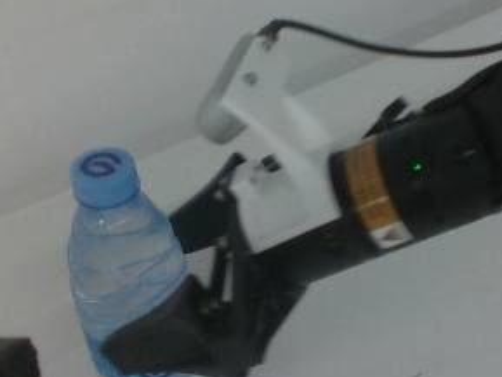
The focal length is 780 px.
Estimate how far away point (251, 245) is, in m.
0.403
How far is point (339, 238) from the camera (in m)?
0.387
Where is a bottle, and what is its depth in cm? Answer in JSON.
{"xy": [120, 266], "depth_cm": 41.7}
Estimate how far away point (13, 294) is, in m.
0.558
